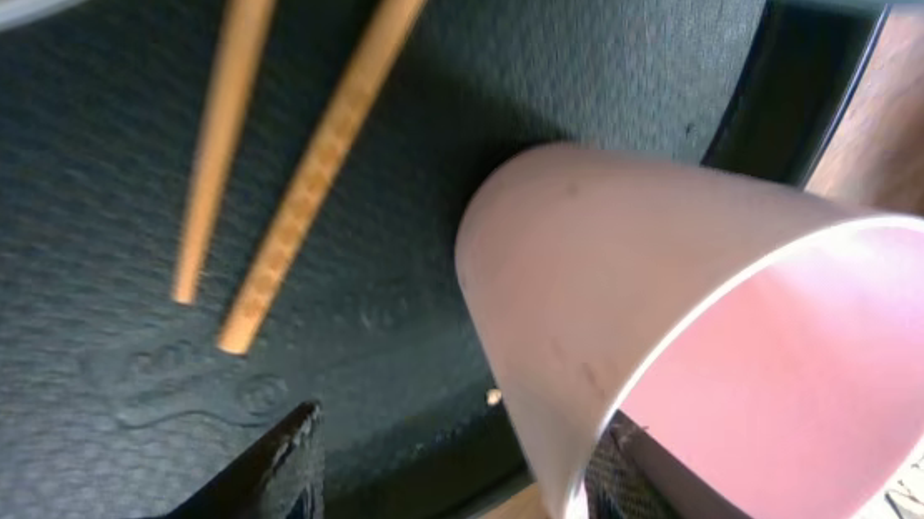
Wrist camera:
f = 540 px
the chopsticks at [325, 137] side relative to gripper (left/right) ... left
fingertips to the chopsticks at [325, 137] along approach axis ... 5.5 cm
